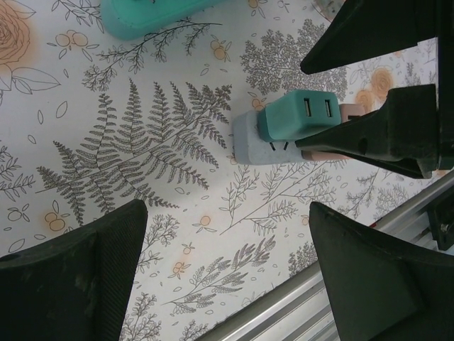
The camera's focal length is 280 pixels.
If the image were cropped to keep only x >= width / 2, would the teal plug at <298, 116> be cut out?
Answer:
no
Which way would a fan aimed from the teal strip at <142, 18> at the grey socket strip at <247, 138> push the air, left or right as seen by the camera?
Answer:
right
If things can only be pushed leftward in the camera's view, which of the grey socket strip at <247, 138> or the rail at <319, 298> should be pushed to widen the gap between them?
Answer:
the grey socket strip
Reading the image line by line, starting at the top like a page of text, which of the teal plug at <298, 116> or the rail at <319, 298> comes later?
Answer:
the rail
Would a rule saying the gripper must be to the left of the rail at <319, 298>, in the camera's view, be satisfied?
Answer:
yes
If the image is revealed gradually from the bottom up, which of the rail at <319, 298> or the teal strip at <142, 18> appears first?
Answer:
the rail
